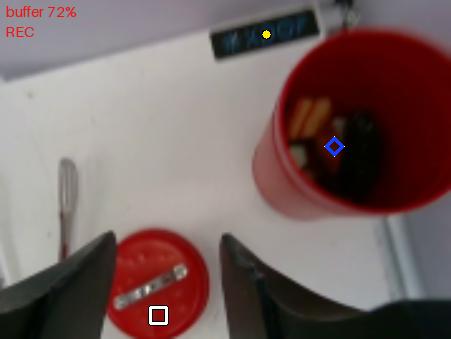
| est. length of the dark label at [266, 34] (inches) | 4.4 |
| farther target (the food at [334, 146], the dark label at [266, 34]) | dark label |
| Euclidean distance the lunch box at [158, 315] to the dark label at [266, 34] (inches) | 12.0 |
